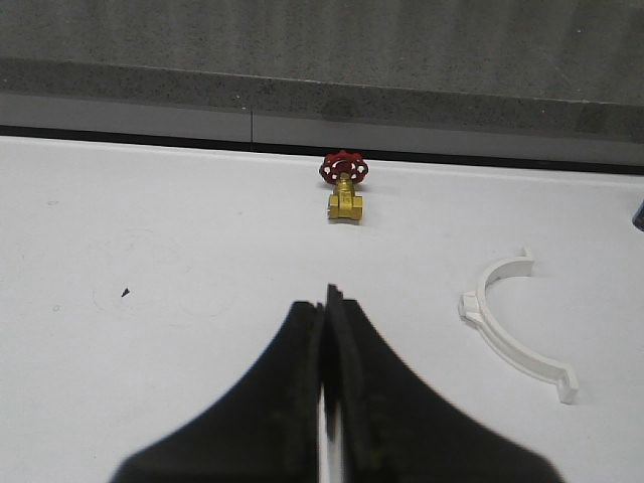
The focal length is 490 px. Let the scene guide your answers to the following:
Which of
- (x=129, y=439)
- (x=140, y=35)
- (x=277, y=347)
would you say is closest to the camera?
(x=277, y=347)

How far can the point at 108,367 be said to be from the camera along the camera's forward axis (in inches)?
14.01

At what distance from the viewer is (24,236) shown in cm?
44.9

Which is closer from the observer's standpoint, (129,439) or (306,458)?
(306,458)

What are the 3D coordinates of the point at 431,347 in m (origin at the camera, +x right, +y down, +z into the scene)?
(0.086, 0.102, 0.392)

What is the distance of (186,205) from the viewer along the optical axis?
50.1 cm

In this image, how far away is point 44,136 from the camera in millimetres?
576

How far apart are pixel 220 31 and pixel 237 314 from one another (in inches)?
14.91

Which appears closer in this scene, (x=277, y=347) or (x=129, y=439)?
(x=277, y=347)

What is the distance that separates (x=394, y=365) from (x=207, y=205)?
437 mm

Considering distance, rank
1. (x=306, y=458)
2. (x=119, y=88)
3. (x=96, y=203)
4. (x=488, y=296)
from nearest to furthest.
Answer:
(x=306, y=458)
(x=488, y=296)
(x=96, y=203)
(x=119, y=88)

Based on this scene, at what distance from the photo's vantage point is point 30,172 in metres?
0.523

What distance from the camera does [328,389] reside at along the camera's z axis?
0.114 metres

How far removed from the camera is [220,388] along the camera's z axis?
1.148ft

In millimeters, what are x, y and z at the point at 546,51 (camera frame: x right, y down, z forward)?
(285, -213, 633)

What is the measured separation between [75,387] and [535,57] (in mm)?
601

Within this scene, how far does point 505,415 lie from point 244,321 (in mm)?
206

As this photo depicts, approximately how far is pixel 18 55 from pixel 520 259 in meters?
0.543

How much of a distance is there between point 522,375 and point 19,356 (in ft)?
1.218

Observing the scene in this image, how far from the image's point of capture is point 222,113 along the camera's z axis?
55.7cm

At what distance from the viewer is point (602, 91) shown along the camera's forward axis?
554mm

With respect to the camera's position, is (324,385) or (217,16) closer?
(324,385)

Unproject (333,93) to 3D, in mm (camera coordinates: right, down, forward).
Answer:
(12, -137, 537)
